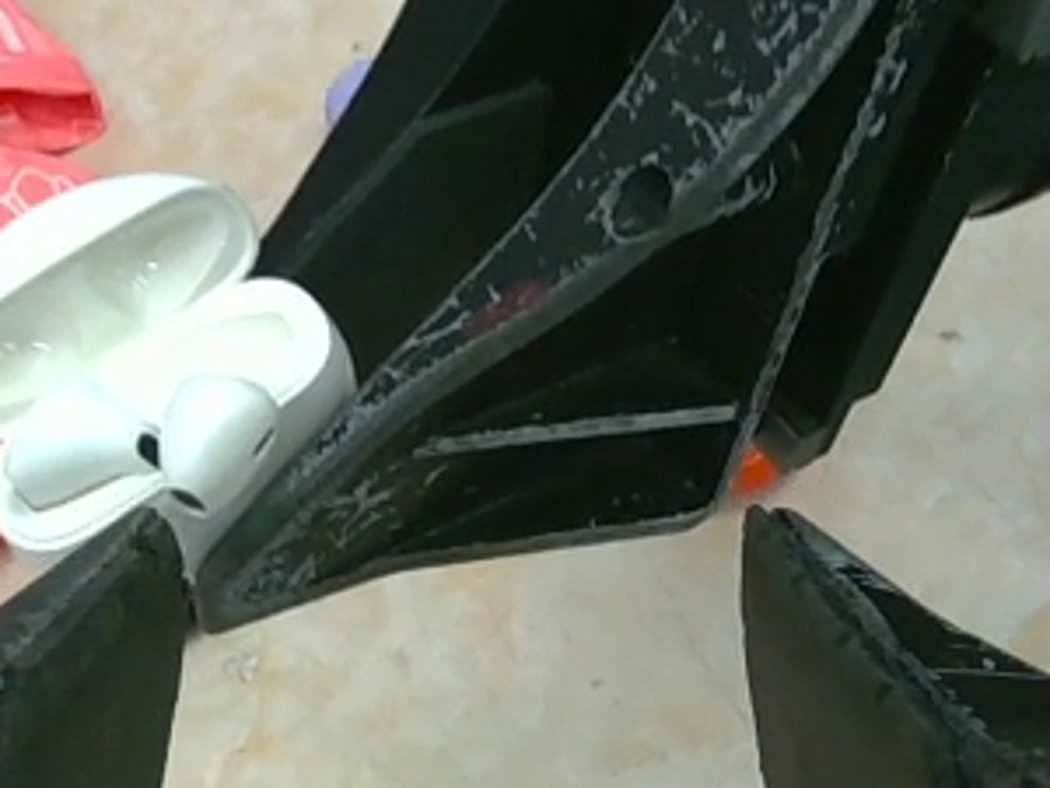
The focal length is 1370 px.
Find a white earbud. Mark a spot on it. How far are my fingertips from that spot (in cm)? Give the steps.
Where the fingertips would meet: pixel (464, 546), depth ≈ 14.9 cm
White earbud: pixel (222, 422), depth ≈ 16.5 cm
Forward = object depth − fingertip depth = 16.5 − 14.9 = 1.6 cm
Right of the fingertips ≈ -2.9 cm
Down from the fingertips ≈ -1.3 cm
Straight-line distance = √(forward² + right² + down²) = √(1.6² + (-2.9)² + (-1.3)²) = 3.6 cm
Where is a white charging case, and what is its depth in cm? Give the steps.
Pixel: (113, 288)
Edges: (11, 222), (232, 516)
Apparent span = √((232 − 11)² + (516 − 222)²) = 368 px
Real span ≈ 4.5 cm
Depth = focal length × real span / apparent span = 1370 × 4.5 / 368 = 16.8 cm
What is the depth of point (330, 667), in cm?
41.9
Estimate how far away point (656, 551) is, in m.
0.415
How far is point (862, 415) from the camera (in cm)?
42.6
